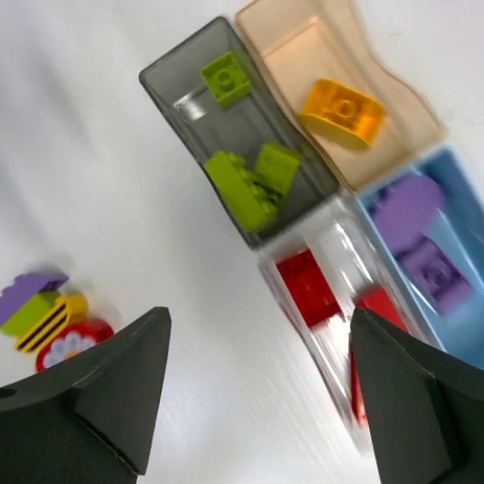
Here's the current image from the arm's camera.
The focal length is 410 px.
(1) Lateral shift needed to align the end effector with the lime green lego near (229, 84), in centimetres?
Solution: 3 centimetres left
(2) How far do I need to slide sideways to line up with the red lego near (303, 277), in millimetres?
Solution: 33 millimetres right
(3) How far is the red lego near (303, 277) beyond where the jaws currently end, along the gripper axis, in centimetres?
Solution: 13 centimetres
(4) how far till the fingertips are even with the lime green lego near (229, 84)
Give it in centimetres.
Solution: 25 centimetres
